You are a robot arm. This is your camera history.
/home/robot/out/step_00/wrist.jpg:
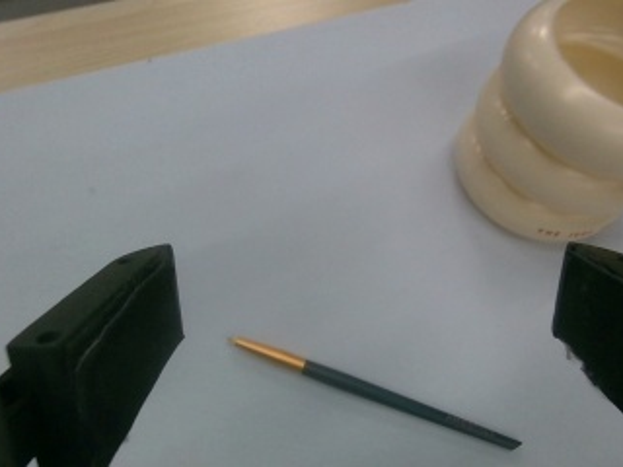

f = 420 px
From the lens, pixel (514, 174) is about 8.1 in away.
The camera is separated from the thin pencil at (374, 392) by 7.9 in.
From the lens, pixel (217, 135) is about 10.4 in away.
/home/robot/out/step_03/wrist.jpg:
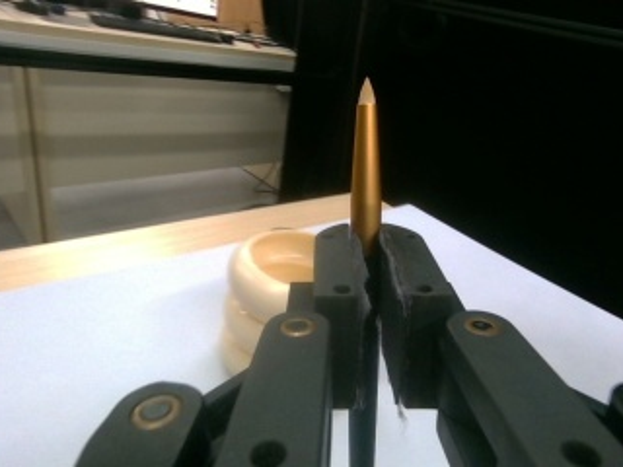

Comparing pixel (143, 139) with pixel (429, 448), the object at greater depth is pixel (143, 139).
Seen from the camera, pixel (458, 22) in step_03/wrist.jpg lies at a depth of 48.0 in.
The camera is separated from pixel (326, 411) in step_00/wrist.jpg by 7.8 in.
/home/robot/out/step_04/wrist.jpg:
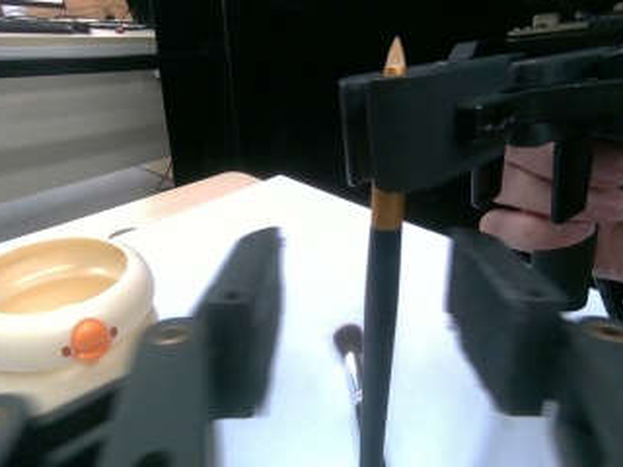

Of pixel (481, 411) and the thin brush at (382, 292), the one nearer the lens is the thin brush at (382, 292).
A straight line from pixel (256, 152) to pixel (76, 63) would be 24.2 in long.
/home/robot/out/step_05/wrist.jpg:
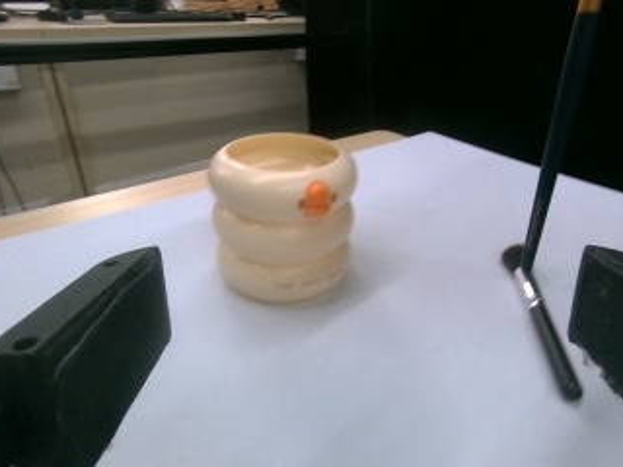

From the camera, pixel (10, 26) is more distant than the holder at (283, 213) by 36.2 in.
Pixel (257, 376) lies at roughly 9.7 in from the camera.
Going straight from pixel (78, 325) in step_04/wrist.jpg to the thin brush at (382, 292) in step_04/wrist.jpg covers 7.2 in.
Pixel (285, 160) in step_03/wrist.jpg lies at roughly 59.7 in from the camera.
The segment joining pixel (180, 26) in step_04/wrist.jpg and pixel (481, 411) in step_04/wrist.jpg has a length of 51.5 in.
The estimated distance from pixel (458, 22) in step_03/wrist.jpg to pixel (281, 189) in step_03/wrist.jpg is 31.1 in.
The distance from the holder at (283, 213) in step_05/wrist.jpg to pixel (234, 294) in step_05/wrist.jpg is 3.4 in.
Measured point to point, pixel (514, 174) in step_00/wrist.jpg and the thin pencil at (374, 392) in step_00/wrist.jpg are 5.0 in apart.
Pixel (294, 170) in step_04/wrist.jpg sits 55.8 in from the camera.
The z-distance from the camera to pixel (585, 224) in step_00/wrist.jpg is 8.6 in.
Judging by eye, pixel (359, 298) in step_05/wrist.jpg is 12.2 in from the camera.
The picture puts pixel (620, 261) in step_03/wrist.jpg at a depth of 37.5 in.
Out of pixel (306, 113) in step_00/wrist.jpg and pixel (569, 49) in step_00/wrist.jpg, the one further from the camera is pixel (306, 113) in step_00/wrist.jpg.
